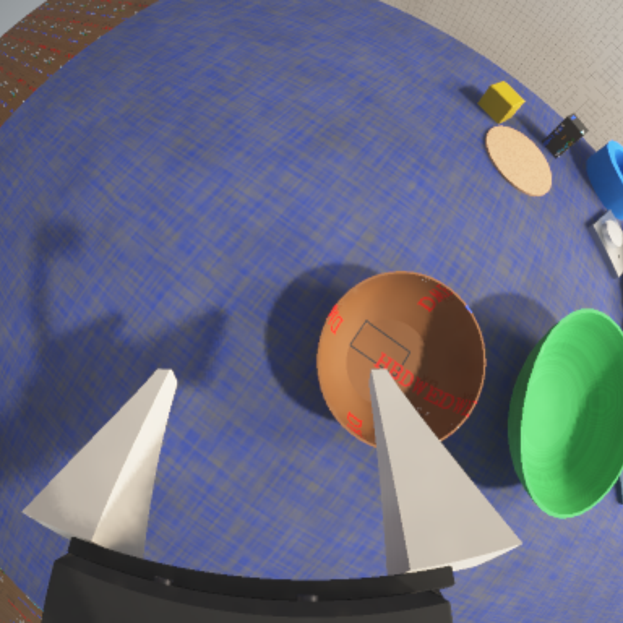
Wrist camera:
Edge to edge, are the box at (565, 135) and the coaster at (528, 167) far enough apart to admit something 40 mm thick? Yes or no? no
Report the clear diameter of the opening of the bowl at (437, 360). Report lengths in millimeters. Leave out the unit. 111
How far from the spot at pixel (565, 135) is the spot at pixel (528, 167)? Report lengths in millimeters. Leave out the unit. 81
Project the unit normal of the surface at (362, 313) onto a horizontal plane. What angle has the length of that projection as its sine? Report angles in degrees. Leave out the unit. 41
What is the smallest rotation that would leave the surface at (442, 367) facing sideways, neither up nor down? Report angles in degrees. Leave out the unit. 50
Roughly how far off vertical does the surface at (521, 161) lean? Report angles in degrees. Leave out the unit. 90
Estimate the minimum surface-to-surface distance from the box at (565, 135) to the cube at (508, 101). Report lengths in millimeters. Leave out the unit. 50
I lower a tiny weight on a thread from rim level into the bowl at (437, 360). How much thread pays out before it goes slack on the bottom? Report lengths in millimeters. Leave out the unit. 41
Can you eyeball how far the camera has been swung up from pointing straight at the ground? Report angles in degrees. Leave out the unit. 12
